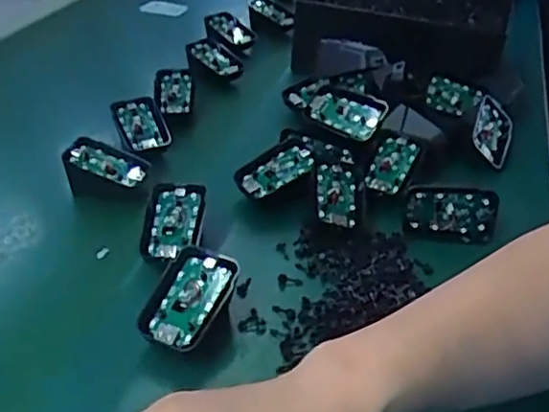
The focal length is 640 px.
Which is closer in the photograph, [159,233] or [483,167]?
[159,233]

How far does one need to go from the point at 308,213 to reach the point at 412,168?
10.6 cm

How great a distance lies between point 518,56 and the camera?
2.360 feet

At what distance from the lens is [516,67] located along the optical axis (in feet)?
2.334

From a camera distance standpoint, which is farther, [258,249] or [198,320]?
[258,249]

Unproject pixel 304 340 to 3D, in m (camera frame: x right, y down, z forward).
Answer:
(0.019, 0.086, 0.411)

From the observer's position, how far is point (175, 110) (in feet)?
2.103

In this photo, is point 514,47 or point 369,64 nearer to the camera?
point 369,64

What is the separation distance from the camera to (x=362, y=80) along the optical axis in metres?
0.625

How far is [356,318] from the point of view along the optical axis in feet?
1.384

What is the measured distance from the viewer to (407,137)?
568 mm

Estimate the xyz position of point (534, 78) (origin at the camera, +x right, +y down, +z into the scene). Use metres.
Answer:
(0.302, -0.149, 0.765)

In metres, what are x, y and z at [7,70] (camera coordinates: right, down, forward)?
(-0.359, -0.182, 0.848)

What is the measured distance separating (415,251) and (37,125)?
65.9 centimetres

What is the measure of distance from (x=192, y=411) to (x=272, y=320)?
0.172 metres

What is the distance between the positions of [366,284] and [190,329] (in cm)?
13.2

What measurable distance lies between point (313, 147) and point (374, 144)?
0.053 m

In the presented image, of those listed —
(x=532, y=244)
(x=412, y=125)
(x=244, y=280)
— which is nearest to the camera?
(x=532, y=244)

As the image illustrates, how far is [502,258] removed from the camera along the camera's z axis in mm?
352

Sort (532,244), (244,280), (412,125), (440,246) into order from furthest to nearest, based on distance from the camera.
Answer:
(412,125) > (440,246) > (244,280) > (532,244)

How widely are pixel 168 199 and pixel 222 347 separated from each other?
0.403 ft

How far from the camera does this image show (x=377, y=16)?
74.4cm

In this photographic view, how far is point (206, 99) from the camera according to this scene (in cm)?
67.9
